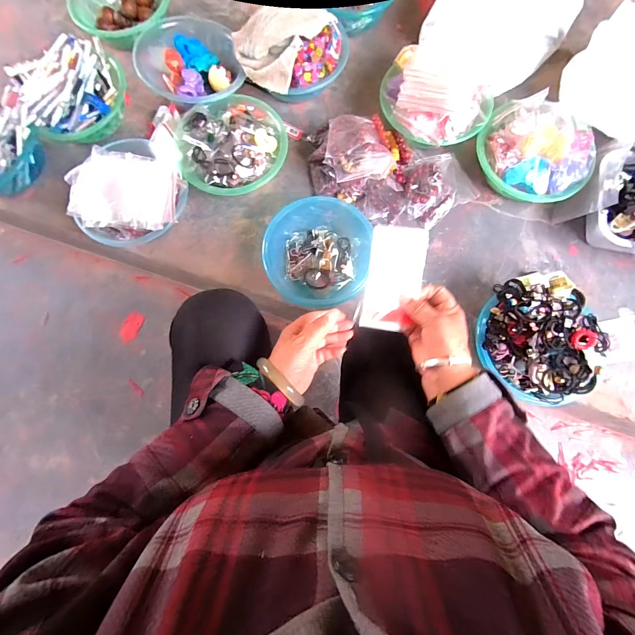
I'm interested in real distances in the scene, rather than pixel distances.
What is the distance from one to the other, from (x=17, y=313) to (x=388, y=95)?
1107 millimetres

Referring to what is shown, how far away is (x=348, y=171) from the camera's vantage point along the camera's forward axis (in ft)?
2.107

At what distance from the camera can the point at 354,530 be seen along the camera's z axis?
7.59 inches

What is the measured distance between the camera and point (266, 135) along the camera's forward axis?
0.658 m

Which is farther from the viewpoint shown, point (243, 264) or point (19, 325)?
point (19, 325)

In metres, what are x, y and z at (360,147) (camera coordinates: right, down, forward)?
(0.085, -0.337, 0.617)

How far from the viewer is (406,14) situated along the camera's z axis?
78.5 cm

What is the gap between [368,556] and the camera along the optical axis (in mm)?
179

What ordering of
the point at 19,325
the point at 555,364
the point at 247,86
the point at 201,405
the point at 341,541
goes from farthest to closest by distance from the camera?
the point at 19,325
the point at 247,86
the point at 555,364
the point at 201,405
the point at 341,541

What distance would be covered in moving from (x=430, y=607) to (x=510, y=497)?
0.671 ft

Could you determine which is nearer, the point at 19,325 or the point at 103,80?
the point at 103,80

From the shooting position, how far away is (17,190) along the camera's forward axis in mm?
700

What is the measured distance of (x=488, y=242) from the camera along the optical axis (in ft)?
2.253

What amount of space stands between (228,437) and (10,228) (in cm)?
102.6

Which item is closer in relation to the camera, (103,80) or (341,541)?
(341,541)

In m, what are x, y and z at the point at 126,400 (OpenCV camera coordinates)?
(-0.500, 0.219, 0.799)

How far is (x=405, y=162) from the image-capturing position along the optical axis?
2.209 ft

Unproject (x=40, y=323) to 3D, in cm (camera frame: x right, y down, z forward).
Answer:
(-74.8, 1.8, 83.0)

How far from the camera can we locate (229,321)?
397mm

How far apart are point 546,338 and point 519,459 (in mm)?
309

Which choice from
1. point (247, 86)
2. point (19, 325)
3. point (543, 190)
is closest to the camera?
point (543, 190)

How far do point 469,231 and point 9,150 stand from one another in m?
0.976

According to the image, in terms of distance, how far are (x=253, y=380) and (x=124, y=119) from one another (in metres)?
0.752
